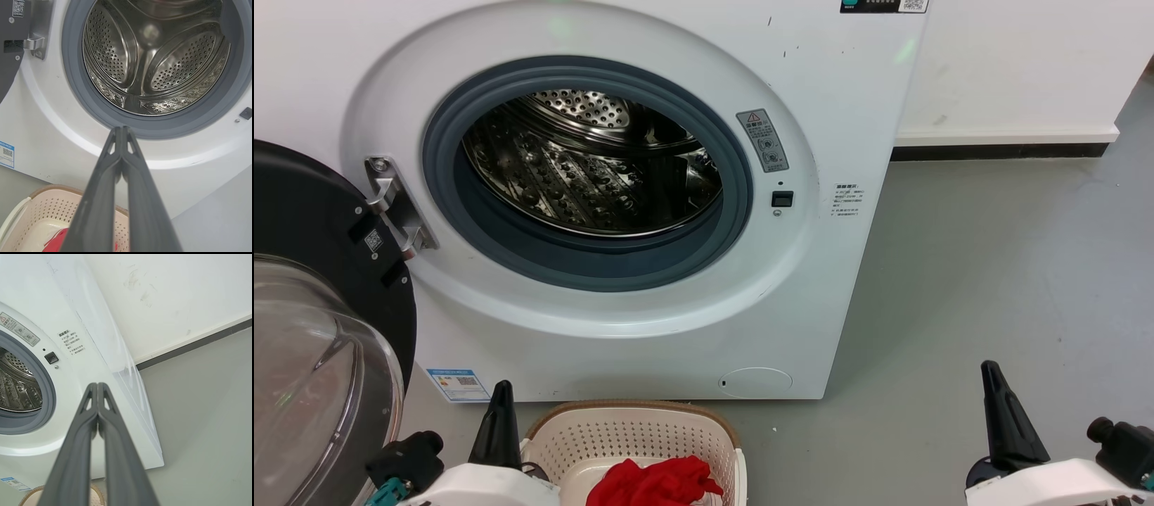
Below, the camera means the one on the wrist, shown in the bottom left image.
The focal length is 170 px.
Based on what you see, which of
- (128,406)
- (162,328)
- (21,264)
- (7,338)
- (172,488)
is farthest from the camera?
(162,328)

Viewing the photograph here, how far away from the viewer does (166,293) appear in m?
0.843

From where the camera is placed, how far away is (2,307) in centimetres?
27.3

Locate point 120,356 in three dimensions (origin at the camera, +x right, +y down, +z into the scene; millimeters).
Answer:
(-18, -75, 555)

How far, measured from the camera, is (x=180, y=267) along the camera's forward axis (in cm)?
78.9

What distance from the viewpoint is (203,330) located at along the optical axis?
3.109ft

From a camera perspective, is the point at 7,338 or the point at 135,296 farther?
the point at 135,296

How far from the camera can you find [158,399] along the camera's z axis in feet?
2.733

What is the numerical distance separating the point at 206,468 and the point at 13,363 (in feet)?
2.887

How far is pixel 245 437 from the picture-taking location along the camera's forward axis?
56.9 centimetres

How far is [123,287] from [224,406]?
656 millimetres

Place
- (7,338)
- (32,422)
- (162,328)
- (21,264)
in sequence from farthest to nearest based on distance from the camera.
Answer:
(162,328)
(32,422)
(7,338)
(21,264)

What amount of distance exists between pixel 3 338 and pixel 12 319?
0.046m

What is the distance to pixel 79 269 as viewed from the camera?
0.449 metres

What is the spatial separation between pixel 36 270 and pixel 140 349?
787mm

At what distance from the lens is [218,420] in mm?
645

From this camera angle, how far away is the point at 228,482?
1.621ft

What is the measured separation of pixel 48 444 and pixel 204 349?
34.45 inches

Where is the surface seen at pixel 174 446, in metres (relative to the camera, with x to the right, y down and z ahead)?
(0.165, 0.227, 0.631)

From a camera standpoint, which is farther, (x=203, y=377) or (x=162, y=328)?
(x=162, y=328)

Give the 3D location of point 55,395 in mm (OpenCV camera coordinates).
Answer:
(-170, 38, 399)

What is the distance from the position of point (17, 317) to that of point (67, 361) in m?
0.122

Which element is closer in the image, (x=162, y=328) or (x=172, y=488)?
(x=172, y=488)
